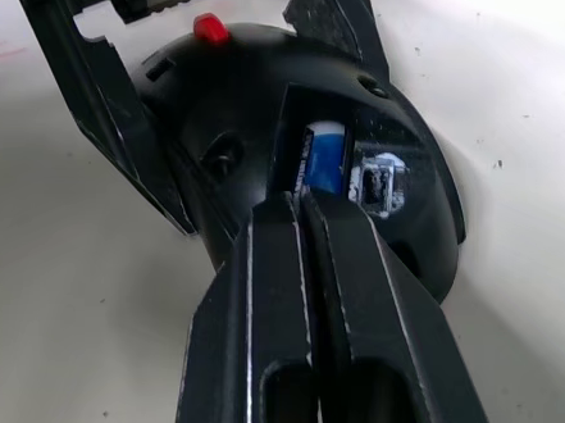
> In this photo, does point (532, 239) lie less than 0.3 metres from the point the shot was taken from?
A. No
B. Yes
B.
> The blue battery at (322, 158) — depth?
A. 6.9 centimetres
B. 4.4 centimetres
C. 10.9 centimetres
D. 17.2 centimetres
C.
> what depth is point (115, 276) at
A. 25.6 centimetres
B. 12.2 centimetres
B.
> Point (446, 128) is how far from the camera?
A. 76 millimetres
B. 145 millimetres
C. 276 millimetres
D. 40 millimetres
B.
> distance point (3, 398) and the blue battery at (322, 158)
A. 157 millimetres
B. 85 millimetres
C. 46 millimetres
B.
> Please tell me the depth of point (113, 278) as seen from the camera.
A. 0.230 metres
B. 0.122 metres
B.
